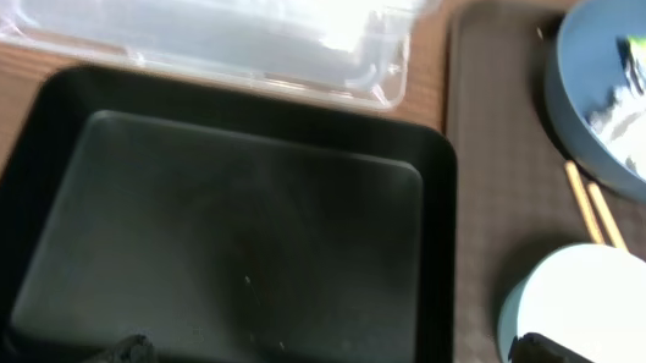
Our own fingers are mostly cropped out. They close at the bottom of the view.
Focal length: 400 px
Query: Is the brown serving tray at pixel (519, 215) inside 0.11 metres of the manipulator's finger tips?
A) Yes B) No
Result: B)
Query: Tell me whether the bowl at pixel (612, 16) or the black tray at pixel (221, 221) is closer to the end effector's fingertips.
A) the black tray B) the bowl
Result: A)
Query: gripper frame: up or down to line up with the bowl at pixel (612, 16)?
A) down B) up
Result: B)
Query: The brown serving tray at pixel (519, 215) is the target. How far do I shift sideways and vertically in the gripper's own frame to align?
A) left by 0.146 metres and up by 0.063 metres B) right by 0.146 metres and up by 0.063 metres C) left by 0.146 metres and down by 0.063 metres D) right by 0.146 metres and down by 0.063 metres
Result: D)
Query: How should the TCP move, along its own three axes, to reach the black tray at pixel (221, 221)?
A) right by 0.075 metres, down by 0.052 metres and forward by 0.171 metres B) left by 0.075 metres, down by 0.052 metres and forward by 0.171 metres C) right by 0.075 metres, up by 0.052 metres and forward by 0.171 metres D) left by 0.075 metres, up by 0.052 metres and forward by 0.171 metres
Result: B)
